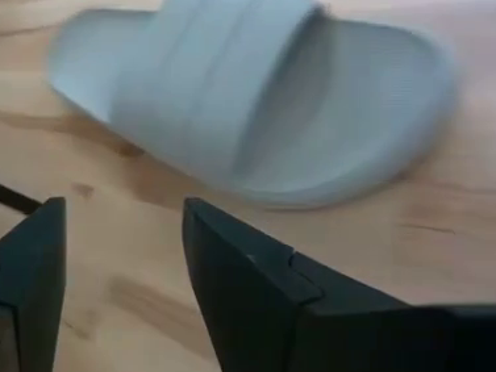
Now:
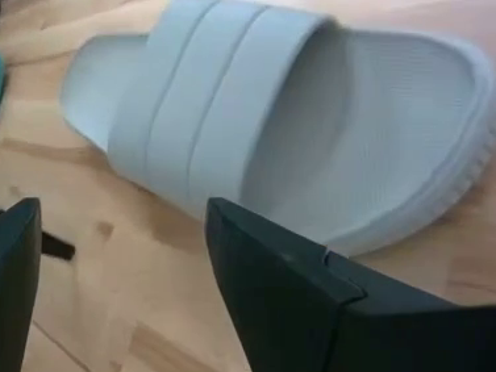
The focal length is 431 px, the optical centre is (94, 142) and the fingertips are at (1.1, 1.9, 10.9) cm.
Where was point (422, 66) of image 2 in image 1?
[395, 52]
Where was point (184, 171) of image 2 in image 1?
[188, 130]
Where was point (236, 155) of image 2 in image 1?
[238, 116]
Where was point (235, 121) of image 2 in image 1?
[237, 87]
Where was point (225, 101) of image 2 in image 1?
[227, 72]
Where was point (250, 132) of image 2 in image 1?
[252, 96]
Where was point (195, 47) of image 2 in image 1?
[203, 21]
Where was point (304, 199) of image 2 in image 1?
[289, 155]
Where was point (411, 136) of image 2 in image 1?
[382, 107]
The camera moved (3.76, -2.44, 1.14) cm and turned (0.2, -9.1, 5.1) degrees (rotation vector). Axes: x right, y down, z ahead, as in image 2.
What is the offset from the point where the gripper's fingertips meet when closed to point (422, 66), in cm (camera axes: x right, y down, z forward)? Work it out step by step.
In image 1: (395, 52)
Lens distortion: small
Without the rotation = (395, 52) rotated by (-0.2, 9.1, -5.1) degrees = (499, 8)
Disparity in x = 499 − 422 = 77 px
Pixels from centre = 499 − 94 = 405 px
Depth = (focal length × move right − pixels from centre × move ahead) ÷ disparity = (431 × 3.76 − 405 × 1.14) ÷ 77 = (1620.56 − 461.7) ÷ 77 = 1158.86 ÷ 77 = 15.1 cm
Right of the camera ≈ 11.7 cm
Down from the camera ≈ -2.7 cm
Offset = (right, down, depth) − fingertips = (11.7, -2.7, 15.1) − (1.1, 1.9, 10.9) = (10.6, -4.6, 4.2) cm
Between the fingers? no
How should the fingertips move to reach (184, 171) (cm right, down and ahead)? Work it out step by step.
In image 1: (188, 130)
Lens distortion: small
Without the rotation = (188, 130) rotated by (-0.2, 9.1, -5.1) degrees = (261, 119)
Disparity in x = 261 − 184 = 77 px
Pixels from centre = 261 − 94 = 167 px
Depth = (focal length × move right − pixels from centre × move ahead) ÷ disparity = (431 × 3.76 − 167 × 1.14) ÷ 77 = (1620.56 − 190.38) ÷ 77 = 1430.18 ÷ 77 = 18.6 cm
Right of the camera = (x − centre x) × depth ÷ focal length = (184 − 94) × 18.6 ÷ 431 = 3.9 cm
Down from the camera = (y − centre y) × depth ÷ focal length = (171 − 142) × 18.6 ÷ 431 = 1.3 cm
Offset = (right, down, depth) − fingertips = (3.9, 1.3, 18.6) − (1.1, 1.9, 10.9) = (2.8, -0.6, 7.7) cm
Between the fingers? no
